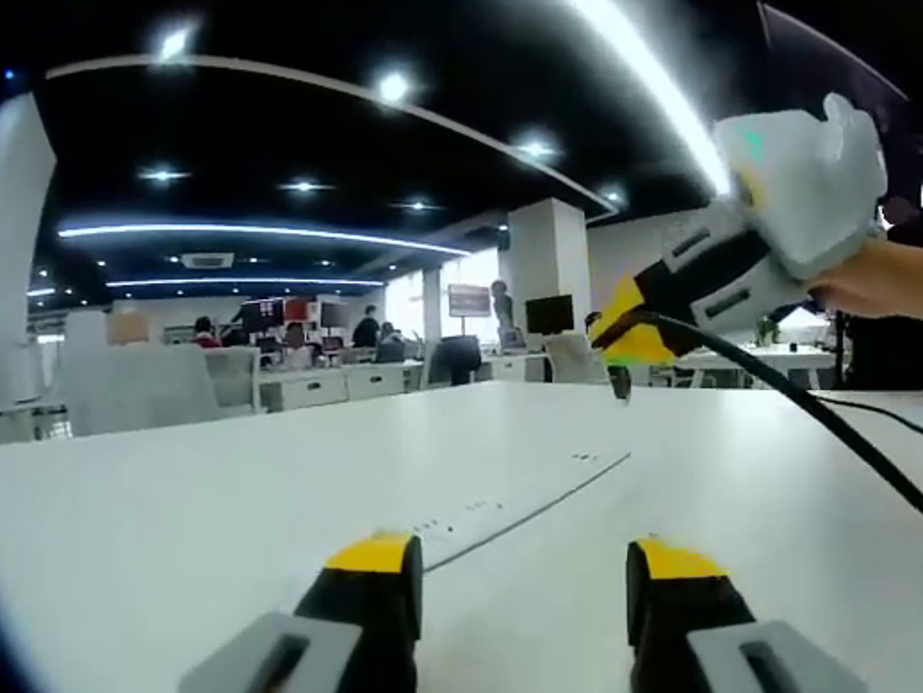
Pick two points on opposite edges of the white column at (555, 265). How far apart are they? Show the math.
Real size ≈ 103.6 cm
Edges: (506, 265), (588, 265)
Size in the image = 588 - 506 = 82 px
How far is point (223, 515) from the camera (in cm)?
19.7
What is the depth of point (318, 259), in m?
5.54
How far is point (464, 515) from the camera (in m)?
0.23
